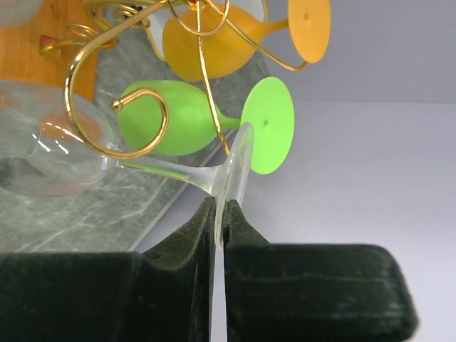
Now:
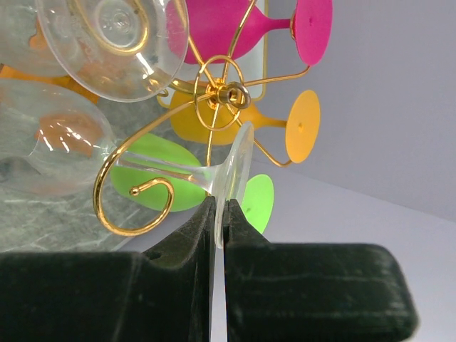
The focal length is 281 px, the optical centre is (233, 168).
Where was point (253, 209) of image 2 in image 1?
[271, 121]
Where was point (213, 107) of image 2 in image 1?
[193, 8]
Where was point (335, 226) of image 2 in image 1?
[377, 143]
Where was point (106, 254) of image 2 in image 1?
on the gripper
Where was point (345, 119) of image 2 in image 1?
[365, 21]
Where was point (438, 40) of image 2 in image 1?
out of view
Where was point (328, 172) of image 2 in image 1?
[359, 90]
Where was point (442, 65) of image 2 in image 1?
out of view
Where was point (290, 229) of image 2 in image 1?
[328, 157]
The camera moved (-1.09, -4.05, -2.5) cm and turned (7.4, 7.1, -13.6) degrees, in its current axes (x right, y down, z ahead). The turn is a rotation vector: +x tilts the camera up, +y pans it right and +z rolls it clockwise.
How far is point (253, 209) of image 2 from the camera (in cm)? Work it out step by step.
Same point in image 1: (271, 121)
Lens distortion: small
Corrected for the turn = (271, 121) rotated by (-7.4, -7.1, 13.6) degrees = (241, 164)
Parallax in y = 164 - 209 = -45 px
Pixels from centre = 164 - 168 = -4 px
Depth = (focal length · move down - pixels from centre · move ahead) / parallax = (281 · (-4.05) - (-4) · (-2.5)) / (-45) = (-1138.05 - 10) / (-45) = -1148.05 / (-45) = 25.5 cm
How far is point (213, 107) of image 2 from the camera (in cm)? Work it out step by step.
Same point in image 1: (193, 8)
Lens distortion: small
Corrected for the turn = (193, 8) rotated by (-7.4, -7.1, 13.6) degrees = (194, 42)
Parallax in y = 42 - 107 = -65 px
Pixels from centre = 42 - 168 = -126 px
Depth = (focal length · move down - pixels from centre · move ahead) / parallax = (281 · (-4.05) - (-126) · (-2.5)) / (-65) = (-1138.05 - 315) / (-65) = -1453.05 / (-65) = 22.4 cm
